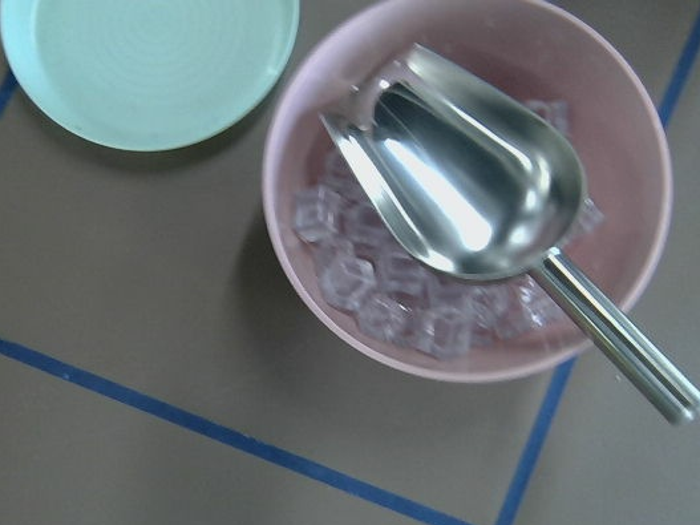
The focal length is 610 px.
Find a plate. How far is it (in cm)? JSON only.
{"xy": [133, 73], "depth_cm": 39.5}
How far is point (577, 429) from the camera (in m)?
0.389
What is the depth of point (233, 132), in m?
0.398
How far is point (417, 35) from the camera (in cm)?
33.5
